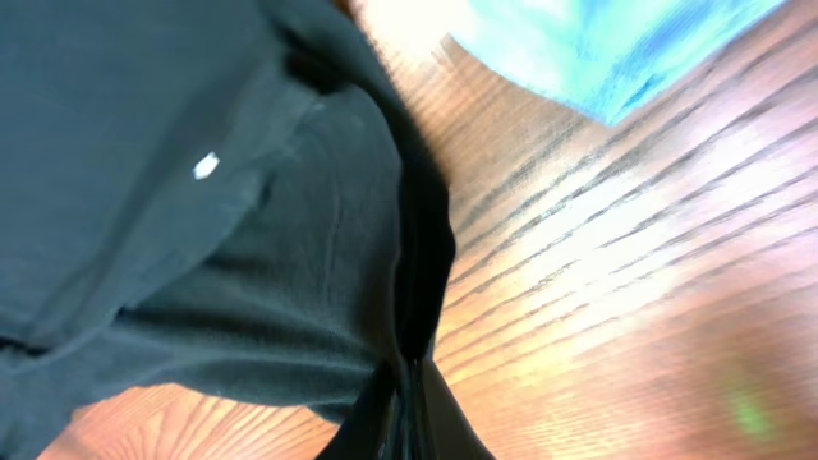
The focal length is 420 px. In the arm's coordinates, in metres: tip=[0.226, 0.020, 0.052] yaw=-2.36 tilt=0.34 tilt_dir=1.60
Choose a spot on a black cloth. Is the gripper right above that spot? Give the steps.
Black cloth: pixel (239, 281)
Going straight down, the gripper lands at: (449, 215)
Gap right in the image ≈ -0.092 m
Gap up in the image ≈ -0.048 m
Image right, in the arm's axes = (cos(yaw), sin(yaw)) = (cos(-2.36), sin(-2.36)) = (-0.710, -0.704)
Image up, in the arm's axes = (-sin(yaw), cos(yaw)) = (0.704, -0.710)
Move = gap right × image right + gap up × image up = -0.092 × (-0.710, -0.704) + (-0.048) × (0.704, -0.710) = (0.032, 0.099) m
Goal = tip + move = (0.226, 0.020) + (0.032, 0.099) = (0.258, 0.119) m
Length of the move = √(0.032² + 0.099²) = 0.104 m
Lined up (within 0.02 m)? 0.104 ≥ 0.02, so no
